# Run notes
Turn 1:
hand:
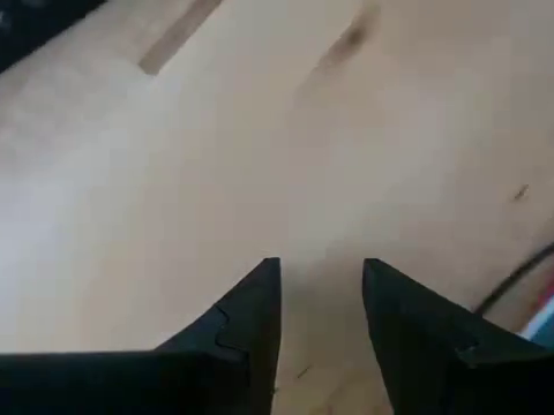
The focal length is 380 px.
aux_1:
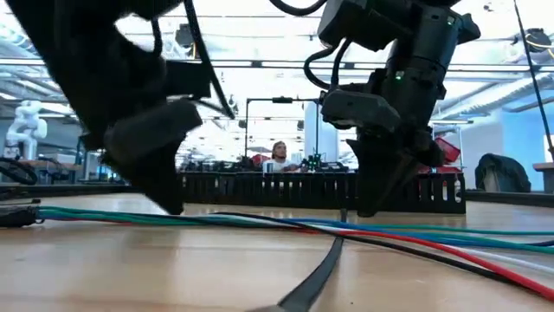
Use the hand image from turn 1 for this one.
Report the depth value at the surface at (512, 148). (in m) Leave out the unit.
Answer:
0.114
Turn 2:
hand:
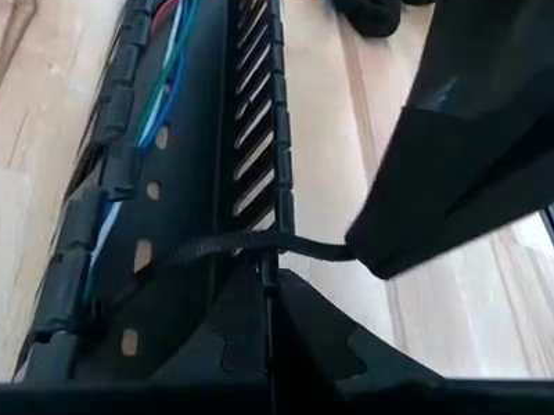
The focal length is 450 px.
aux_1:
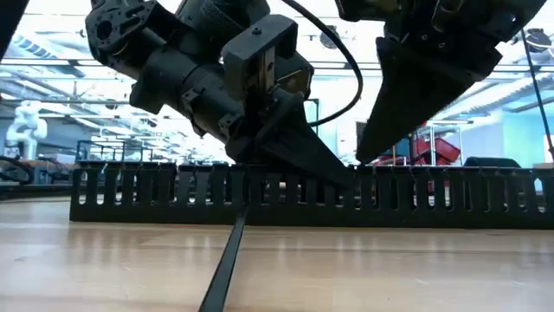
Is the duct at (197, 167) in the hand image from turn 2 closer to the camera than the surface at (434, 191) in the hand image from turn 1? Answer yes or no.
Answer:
No
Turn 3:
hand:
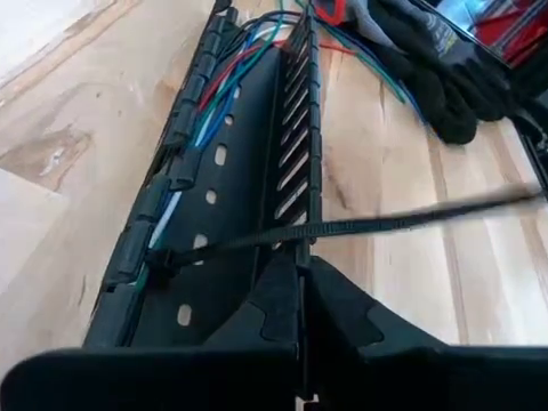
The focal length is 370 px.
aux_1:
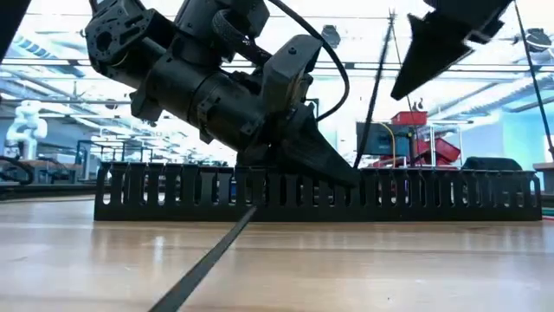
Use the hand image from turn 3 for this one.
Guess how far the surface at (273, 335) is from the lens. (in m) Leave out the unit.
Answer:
0.061
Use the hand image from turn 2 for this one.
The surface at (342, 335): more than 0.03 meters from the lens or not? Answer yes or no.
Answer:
Yes
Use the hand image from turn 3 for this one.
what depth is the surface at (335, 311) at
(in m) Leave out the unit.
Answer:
0.072
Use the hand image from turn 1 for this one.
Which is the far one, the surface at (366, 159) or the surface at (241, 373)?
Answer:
surface at (366, 159)
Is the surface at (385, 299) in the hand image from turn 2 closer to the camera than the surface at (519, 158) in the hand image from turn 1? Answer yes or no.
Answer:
No
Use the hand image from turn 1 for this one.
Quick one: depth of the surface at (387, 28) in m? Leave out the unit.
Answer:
0.131
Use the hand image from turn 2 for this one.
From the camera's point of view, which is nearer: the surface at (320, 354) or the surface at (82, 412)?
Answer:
surface at (82, 412)
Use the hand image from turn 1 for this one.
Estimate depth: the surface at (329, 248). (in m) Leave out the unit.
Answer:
0.116
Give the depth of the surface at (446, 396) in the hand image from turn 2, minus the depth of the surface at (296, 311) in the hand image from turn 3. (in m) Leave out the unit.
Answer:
-0.036
